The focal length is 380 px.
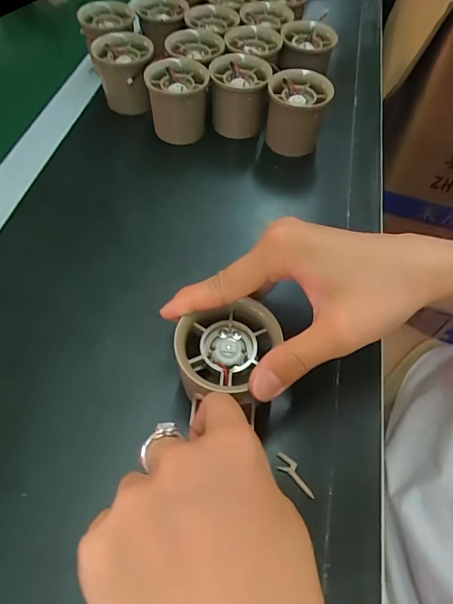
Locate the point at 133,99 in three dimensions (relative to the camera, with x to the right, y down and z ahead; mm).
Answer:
(-91, -198, 374)

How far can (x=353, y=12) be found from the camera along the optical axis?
1.949 feet

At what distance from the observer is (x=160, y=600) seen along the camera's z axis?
110mm

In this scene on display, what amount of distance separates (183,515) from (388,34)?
2.594 feet

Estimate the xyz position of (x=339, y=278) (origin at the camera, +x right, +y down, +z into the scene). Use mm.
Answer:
(53, -11, 178)

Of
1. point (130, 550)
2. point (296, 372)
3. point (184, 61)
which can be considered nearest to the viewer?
point (130, 550)

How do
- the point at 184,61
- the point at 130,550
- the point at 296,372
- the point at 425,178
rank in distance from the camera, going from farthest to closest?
the point at 425,178 > the point at 184,61 > the point at 296,372 > the point at 130,550

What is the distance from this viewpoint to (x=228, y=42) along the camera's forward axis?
14.72 inches

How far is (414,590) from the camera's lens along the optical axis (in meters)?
0.296

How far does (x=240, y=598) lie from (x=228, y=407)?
0.068m

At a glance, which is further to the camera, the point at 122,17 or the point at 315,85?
the point at 122,17

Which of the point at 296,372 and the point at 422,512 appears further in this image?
the point at 422,512

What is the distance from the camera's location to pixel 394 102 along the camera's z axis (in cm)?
41.9

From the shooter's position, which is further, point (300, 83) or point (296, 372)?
point (300, 83)

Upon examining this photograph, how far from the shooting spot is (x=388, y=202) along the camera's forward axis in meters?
0.501

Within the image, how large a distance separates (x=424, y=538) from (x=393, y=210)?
0.380 meters

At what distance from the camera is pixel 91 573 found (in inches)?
4.68

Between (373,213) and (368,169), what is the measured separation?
71 mm

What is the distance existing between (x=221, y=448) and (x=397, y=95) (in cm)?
43.1

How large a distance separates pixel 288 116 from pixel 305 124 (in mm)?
18

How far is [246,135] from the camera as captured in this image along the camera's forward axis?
37.5 centimetres

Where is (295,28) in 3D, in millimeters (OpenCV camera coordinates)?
(71, -281, 392)

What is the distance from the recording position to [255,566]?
115 millimetres
